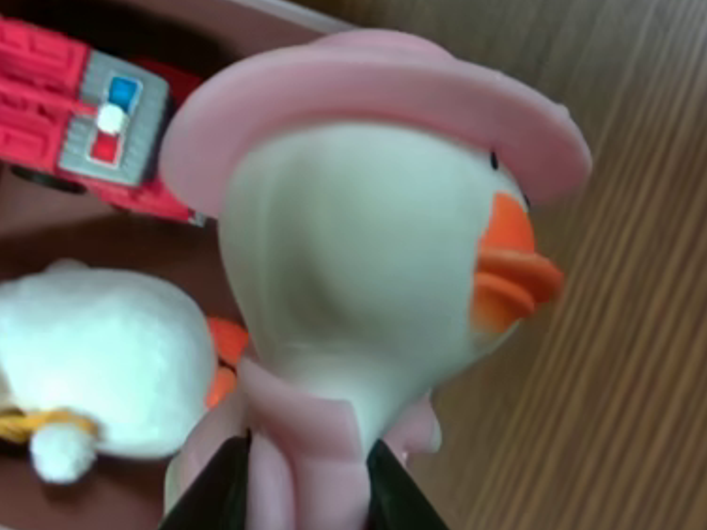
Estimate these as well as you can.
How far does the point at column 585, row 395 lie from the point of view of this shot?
28.8 cm.

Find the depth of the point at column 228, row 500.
7.3 cm.

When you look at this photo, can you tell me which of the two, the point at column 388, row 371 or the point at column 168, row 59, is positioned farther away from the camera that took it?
The point at column 168, row 59.

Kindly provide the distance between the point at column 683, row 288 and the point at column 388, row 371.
24.4 cm.

